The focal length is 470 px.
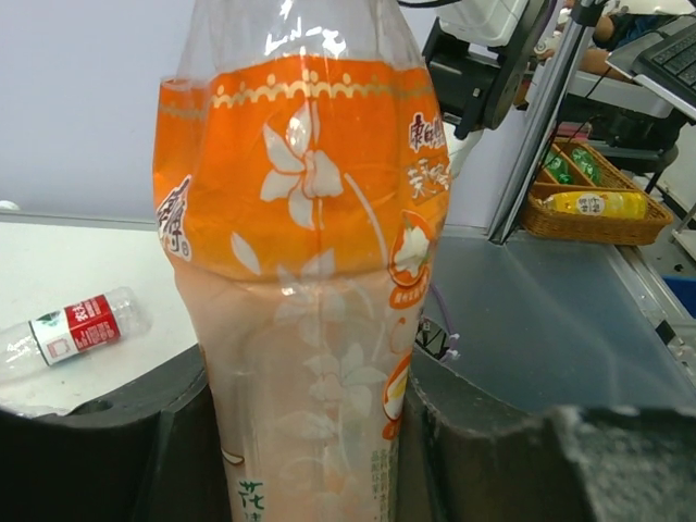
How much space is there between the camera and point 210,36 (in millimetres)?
70

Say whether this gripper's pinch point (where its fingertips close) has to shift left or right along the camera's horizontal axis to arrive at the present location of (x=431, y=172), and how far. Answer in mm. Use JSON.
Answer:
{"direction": "right", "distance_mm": 23}

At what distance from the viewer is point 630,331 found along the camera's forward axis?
773 mm

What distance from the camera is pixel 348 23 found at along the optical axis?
6.8 centimetres

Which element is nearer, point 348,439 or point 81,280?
point 348,439

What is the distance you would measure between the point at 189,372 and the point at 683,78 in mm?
641

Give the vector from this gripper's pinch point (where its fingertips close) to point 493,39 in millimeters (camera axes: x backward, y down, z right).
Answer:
(-256, -207, 133)

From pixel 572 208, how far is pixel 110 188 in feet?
2.83

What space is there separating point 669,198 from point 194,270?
305.3 centimetres

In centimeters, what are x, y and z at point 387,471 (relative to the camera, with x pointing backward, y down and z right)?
(-9.0, 4.0, 0.8)

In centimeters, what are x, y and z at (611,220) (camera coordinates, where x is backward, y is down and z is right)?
(-90.2, -7.7, 49.9)

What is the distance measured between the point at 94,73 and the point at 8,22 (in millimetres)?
123

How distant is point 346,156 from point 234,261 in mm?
22

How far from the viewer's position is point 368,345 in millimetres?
76

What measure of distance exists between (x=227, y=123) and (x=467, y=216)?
88.8 cm

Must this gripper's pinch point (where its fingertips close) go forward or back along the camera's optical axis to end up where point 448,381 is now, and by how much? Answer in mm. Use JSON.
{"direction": "back", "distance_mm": 60}

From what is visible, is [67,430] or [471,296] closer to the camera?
[67,430]

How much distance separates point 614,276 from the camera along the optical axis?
87.5 centimetres

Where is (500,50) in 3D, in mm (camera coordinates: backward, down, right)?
(-423, -187, 136)

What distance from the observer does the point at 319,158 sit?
0.206 feet

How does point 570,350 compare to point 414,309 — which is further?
point 570,350

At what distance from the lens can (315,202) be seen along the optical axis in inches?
2.52

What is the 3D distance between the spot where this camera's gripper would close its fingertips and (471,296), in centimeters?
67.4

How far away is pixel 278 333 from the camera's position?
0.07 metres

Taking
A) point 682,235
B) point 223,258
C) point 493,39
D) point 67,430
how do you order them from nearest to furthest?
1. point 67,430
2. point 223,258
3. point 493,39
4. point 682,235

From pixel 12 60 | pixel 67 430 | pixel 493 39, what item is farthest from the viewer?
pixel 12 60

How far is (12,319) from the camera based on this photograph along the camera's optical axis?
63.9cm
